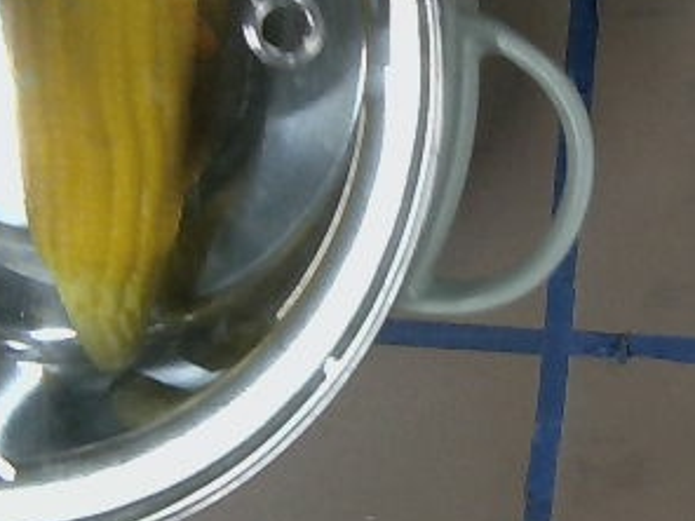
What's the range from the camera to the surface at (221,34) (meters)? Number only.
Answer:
0.314
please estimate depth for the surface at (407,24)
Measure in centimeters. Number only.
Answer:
23.5
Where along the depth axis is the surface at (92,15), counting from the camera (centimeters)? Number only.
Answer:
27.5
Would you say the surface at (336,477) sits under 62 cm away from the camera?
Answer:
Yes.
